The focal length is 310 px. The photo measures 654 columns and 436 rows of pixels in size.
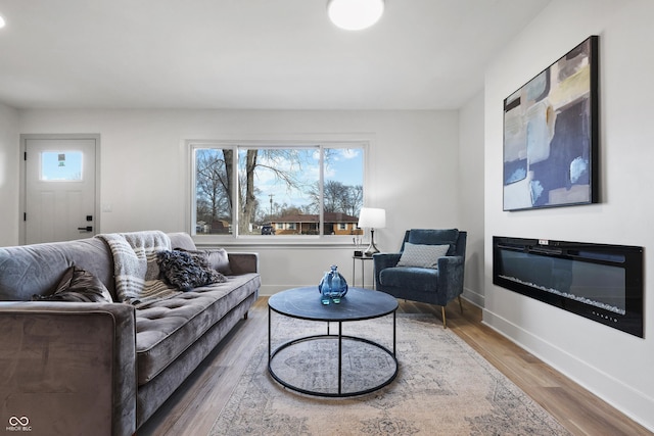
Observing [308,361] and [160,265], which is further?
[160,265]

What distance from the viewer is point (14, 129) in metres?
3.95

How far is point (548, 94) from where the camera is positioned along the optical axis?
6.64 ft

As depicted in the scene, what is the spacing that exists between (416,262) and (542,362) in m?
1.38

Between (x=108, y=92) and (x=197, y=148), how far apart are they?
3.56 ft

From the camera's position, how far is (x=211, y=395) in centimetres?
167

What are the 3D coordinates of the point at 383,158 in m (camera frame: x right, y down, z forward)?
(0.74, -0.78, 4.04)

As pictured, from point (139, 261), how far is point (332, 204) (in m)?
2.41

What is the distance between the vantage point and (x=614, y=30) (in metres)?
1.60

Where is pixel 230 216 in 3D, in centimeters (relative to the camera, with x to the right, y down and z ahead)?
(-129, -1, 412)

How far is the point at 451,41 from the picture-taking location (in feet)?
8.25

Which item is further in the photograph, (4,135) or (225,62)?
(4,135)

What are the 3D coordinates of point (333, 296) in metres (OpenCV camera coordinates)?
(0.04, 0.50, 1.97)

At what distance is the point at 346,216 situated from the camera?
415 centimetres

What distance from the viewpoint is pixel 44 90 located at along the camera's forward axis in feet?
11.3

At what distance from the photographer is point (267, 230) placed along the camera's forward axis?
4.15m

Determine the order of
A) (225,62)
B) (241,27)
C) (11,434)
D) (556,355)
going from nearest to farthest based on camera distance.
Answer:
1. (11,434)
2. (556,355)
3. (241,27)
4. (225,62)

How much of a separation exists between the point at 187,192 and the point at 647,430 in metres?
4.39

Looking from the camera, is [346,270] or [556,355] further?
[346,270]

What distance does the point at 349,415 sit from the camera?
1.50 metres

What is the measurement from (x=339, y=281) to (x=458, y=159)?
113 inches

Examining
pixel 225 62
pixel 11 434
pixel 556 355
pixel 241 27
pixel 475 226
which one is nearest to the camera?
pixel 11 434

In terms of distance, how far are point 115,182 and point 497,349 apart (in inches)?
180
